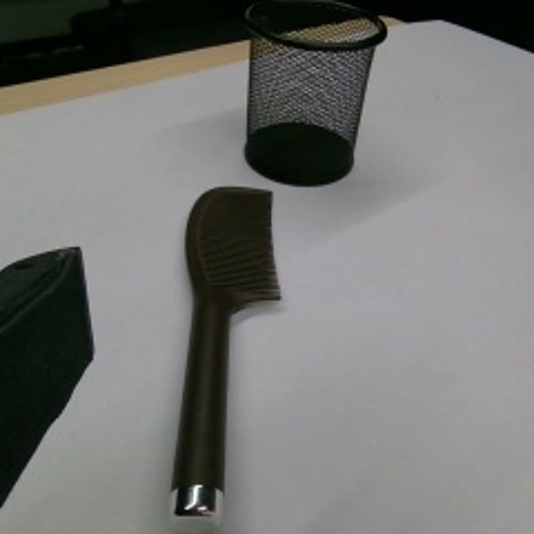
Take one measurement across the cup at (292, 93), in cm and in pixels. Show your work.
Actual size ≈ 7.3 cm
Edge pixels: (250, 93), (363, 93)
Size in the image = 363 − 250 = 113 px
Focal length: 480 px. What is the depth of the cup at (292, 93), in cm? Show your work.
Depth = focal length × actual size / size in the image = 480 × 7.3 / 113 = 31.0 cm
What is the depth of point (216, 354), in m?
0.214
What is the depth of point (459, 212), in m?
0.334
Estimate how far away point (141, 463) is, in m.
0.190
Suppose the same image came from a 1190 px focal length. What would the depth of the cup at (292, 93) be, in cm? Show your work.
Depth = focal length × actual size / size in the image = 1190 × 7.3 / 113 = 76.9 cm
